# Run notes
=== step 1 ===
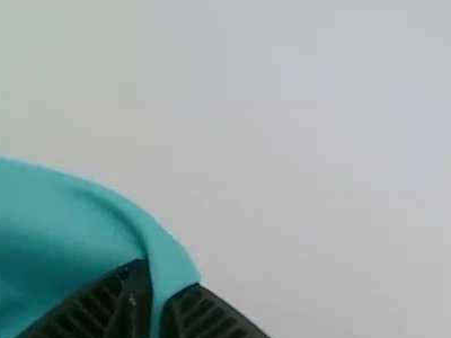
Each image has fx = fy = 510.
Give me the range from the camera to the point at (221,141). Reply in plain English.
Its depth is about 16.0 inches.

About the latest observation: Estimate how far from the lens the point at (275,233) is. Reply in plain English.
Close to 17.9 inches.

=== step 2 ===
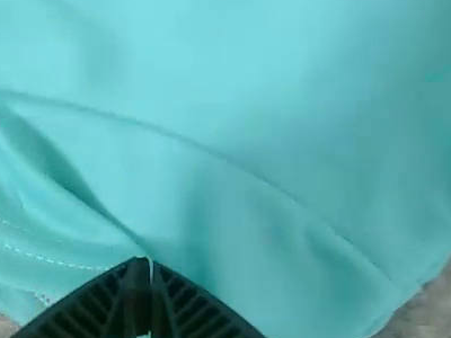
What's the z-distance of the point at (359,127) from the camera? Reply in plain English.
I'd say 5.8 inches.

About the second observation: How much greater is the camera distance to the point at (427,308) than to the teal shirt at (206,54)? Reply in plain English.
1.0 inches farther.

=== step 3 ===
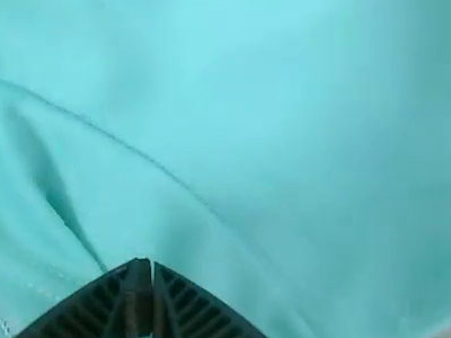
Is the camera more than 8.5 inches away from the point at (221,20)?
no

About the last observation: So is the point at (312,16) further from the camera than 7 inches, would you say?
no

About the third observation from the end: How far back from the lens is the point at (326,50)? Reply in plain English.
Its depth is about 14.7 inches.

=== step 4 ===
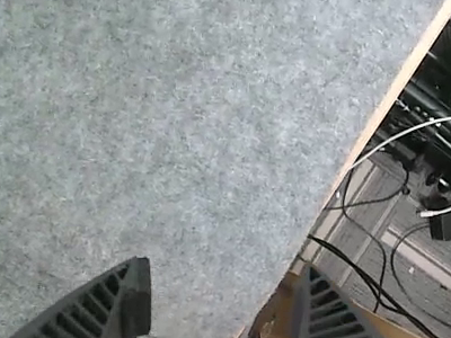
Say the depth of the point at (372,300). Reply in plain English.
41.7 inches or so.

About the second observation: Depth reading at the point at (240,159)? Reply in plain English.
Close to 5.7 inches.

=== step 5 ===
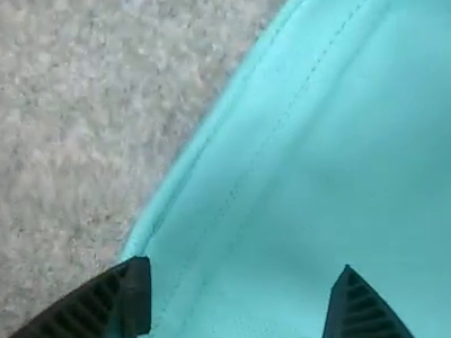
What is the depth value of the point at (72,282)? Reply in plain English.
Its depth is about 5.6 inches.

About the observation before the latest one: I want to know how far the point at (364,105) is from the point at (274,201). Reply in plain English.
I get 2.9 inches.

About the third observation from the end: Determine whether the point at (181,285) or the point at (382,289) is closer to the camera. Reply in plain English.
Should be the point at (181,285).

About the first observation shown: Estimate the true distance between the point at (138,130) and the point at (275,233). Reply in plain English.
About 6.1 inches.

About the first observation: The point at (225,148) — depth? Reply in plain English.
It's 16.2 inches away.

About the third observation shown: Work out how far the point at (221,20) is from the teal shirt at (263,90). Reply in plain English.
I get 0.9 inches.

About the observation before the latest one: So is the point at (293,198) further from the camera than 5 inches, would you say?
yes

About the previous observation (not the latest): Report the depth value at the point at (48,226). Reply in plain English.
I'd estimate 9.2 inches.

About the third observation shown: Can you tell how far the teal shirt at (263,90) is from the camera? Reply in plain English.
Looks like 5.9 inches.

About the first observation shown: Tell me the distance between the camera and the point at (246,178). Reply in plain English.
The camera is 16.8 inches from the point at (246,178).

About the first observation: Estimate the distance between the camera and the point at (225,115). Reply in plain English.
15.4 inches, roughly.

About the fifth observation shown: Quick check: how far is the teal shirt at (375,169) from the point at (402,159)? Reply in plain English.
It's about 0.3 inches.

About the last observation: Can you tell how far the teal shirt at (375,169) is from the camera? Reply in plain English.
It's 5.3 inches away.

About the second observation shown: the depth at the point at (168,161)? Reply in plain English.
About 5.6 inches.

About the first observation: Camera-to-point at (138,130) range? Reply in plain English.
Roughly 15.4 inches from the viewpoint.

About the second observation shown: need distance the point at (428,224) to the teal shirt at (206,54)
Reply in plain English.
Looks like 3.2 inches.

